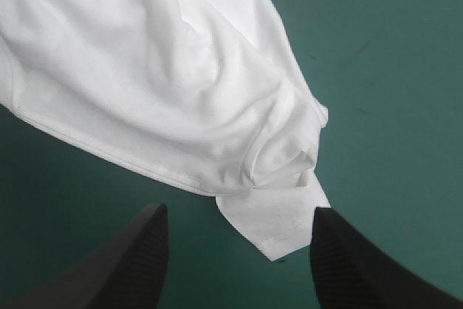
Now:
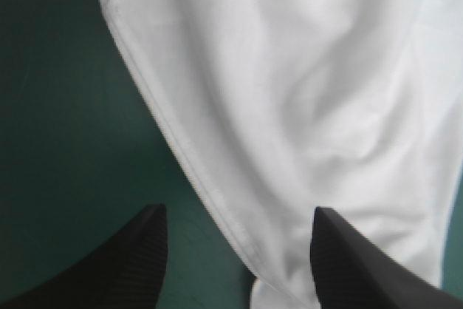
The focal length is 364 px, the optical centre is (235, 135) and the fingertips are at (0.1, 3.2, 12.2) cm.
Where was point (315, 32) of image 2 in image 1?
[130, 30]
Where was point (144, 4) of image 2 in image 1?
[32, 93]
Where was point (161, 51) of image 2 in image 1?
[61, 111]
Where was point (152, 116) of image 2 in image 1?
[85, 151]
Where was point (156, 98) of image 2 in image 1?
[80, 140]
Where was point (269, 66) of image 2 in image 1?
[123, 70]
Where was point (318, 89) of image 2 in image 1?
[158, 60]
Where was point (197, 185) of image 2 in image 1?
[141, 171]
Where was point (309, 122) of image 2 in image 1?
[168, 83]
